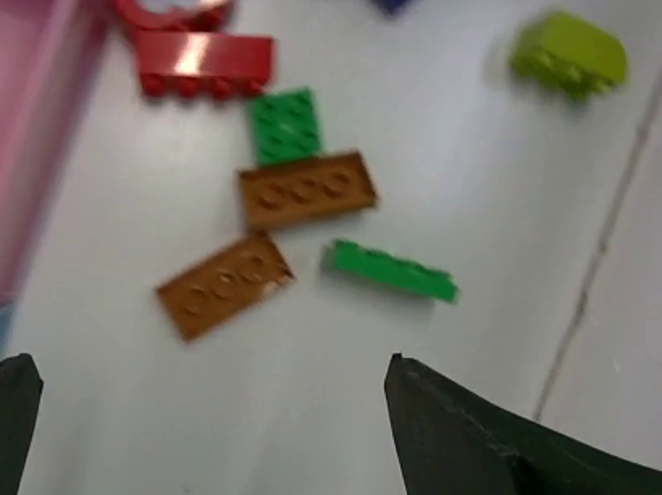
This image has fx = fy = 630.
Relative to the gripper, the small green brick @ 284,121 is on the right.
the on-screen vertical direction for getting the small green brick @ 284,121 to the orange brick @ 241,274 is down
